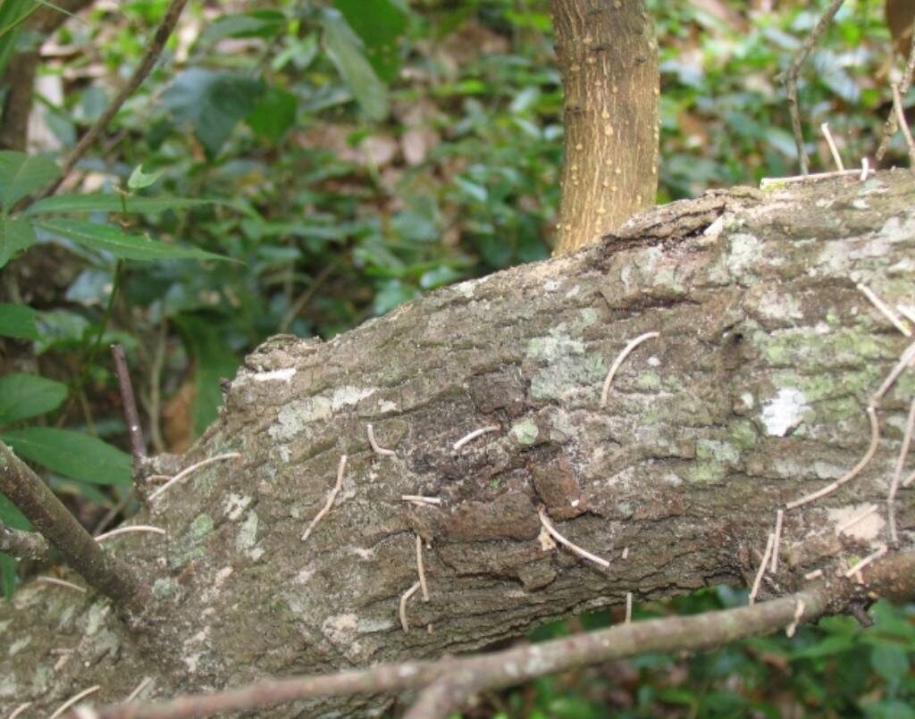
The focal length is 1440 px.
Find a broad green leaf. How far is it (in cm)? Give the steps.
Pixel: (121, 241)
Edges: (35, 223), (227, 258)
Apparent size = √((227 - 35)² + (258 - 223)²) = 195 px
True size ≈ 5.6 cm
Depth = focal length × true size / apparent size = 1440 × 5.6 / 195 = 41.4 cm
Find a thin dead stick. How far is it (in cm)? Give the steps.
Pixel: (129, 404)
Edges: (116, 344), (140, 459)
Apparent size = √((140 - 116)² + (459 - 344)²) = 117 px
True size ≈ 3.6 cm
Depth = focal length × true size / apparent size = 1440 × 3.6 / 117 = 44.3 cm
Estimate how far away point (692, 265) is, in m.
0.372
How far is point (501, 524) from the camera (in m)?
0.380
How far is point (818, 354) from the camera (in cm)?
35.6
